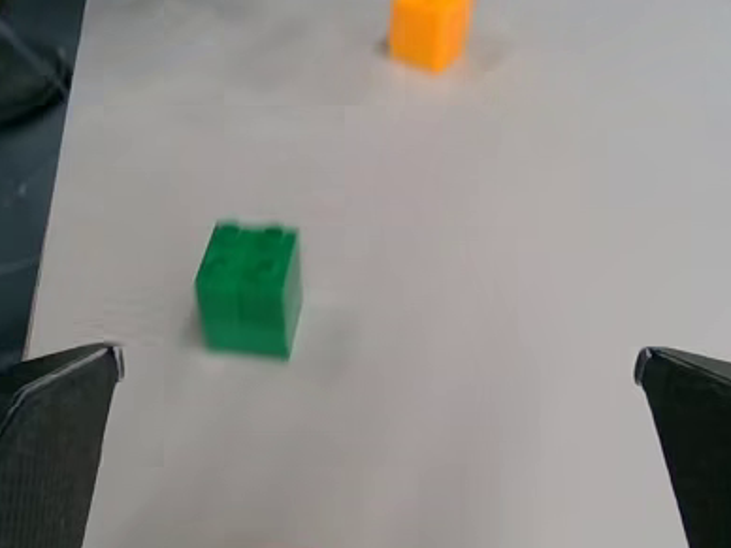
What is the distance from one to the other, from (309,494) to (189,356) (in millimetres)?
71

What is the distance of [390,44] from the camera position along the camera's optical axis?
0.390 meters

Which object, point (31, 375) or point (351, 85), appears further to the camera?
point (351, 85)

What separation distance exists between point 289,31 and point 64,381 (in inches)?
14.27

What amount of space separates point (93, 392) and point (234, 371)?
17.2 centimetres

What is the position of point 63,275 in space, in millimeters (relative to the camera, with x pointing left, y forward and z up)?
(122, 295, -1)

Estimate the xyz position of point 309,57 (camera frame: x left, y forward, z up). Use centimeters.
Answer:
(2.9, 39.6, 11.3)

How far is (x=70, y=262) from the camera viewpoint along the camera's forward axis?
30.0 cm

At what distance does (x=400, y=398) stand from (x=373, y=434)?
0.055ft

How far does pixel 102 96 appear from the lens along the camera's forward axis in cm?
38.0

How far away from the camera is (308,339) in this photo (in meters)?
0.270

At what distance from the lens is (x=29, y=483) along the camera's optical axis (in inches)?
2.73

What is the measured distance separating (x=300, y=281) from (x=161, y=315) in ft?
0.185

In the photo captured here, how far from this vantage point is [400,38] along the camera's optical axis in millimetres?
384

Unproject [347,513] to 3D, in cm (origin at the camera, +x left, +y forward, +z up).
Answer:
(0.5, 22.2, -7.3)

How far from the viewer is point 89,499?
8.8cm

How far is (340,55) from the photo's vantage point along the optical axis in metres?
0.397

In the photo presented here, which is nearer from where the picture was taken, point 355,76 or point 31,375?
point 31,375

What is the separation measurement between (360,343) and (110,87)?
0.697 ft

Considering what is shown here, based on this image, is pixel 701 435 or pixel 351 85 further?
pixel 351 85

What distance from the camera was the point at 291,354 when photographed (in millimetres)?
266
